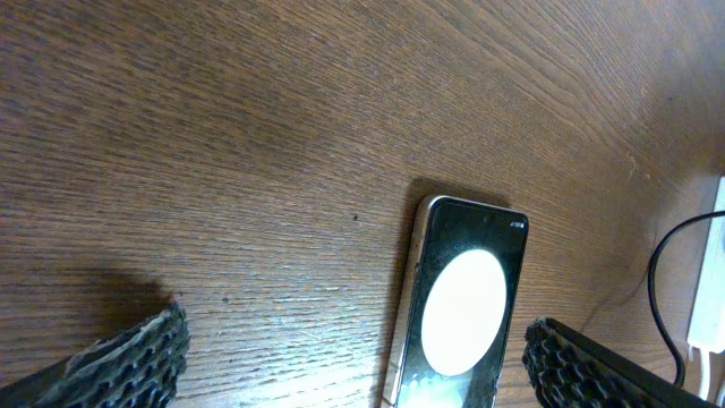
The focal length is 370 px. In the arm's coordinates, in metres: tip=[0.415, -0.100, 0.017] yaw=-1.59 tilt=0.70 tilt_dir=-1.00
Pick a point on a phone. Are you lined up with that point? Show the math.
Phone: at (469, 232)
Where the gripper would land if lowered straight down: (304, 299)
Error right in the picture ≈ 0.071 m
Error up in the picture ≈ 0.017 m
Picture right, in the arm's axes = (cos(yaw), sin(yaw)) = (cos(-1.59), sin(-1.59)) = (-0.019, -1.000)
Picture up, in the arm's axes = (-sin(yaw), cos(yaw)) = (1.000, -0.019)
Move = error right × picture right + error up × picture up = 0.071 × (-0.019, -1.000) + 0.017 × (1.000, -0.019) = (0.016, -0.071) m
Goal = tip + move = (0.415, -0.100) + (0.016, -0.071) = (0.431, -0.171) m
Length of the move = √(0.016² + (-0.071)²) = 0.073 m
Lined up (within 0.02 m)? 0.073 ≥ 0.02, so no
